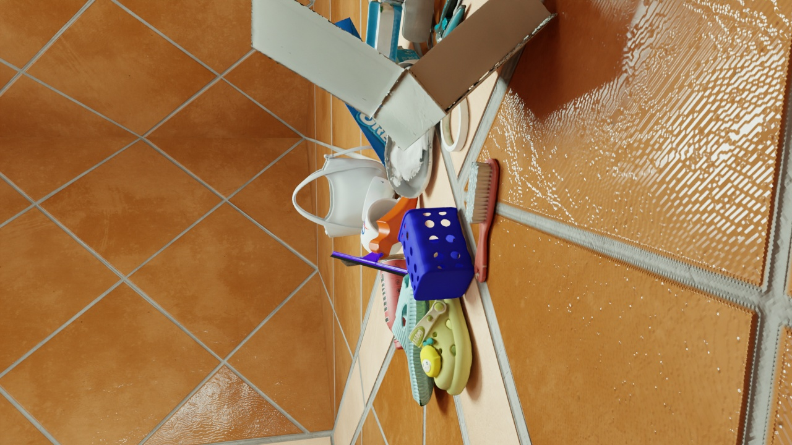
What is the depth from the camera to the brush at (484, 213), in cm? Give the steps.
Edges: (494, 158), (478, 282)
Physical span across the line of sight: about 16.4 cm
Span in the image = sqrt((494 - 478)^2 + (282 - 158)^2) = 125 px
Focal length: about 570 px
Distance from the camera = focal length * physical span / span in the image = 570 * 16.4 / 125 = 74.8 cm
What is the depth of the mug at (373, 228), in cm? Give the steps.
Edges: (395, 198), (395, 253)
Physical span across the line of sight: about 11.3 cm
Span in the image = 253 - 198 = 55 px
Distance from the camera = focal length * physical span / span in the image = 570 * 11.3 / 55 = 117.1 cm
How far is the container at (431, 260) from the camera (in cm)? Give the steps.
Edges: (436, 208), (436, 300)
Physical span across the line of sight: about 13.7 cm
Span in the image = 300 - 208 = 92 px
Distance from the camera = focal length * physical span / span in the image = 570 * 13.7 / 92 = 84.9 cm
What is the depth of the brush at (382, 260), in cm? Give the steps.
Edges: (340, 262), (404, 258)
Physical span across the line of sight: about 12.6 cm
Span in the image = sqrt((404 - 340)^2 + (262 - 258)^2) = 64 px
Distance from the camera = focal length * physical span / span in the image = 570 * 12.6 / 64 = 112.2 cm
